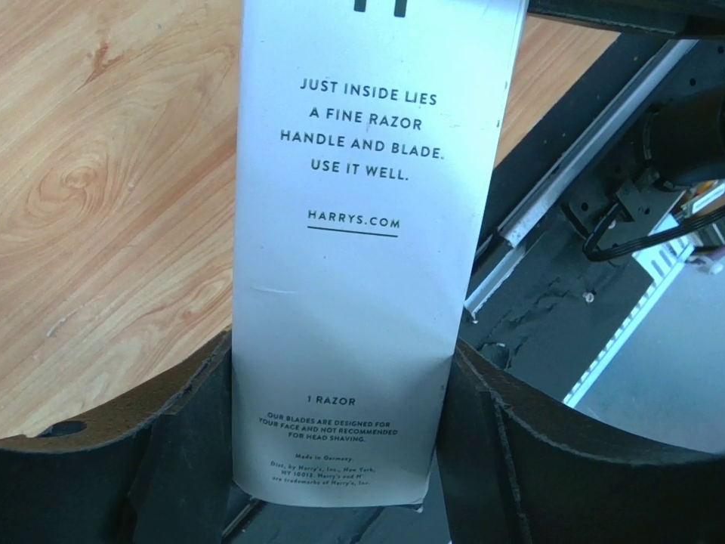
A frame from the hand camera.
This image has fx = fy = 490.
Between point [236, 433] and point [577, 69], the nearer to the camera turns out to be point [236, 433].
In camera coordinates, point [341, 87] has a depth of 96 mm.
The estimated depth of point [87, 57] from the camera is 254 mm.
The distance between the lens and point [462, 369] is 108 mm.
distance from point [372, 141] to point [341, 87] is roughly 12 mm
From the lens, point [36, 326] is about 249 mm away.
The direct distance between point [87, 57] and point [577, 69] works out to 321 mm.
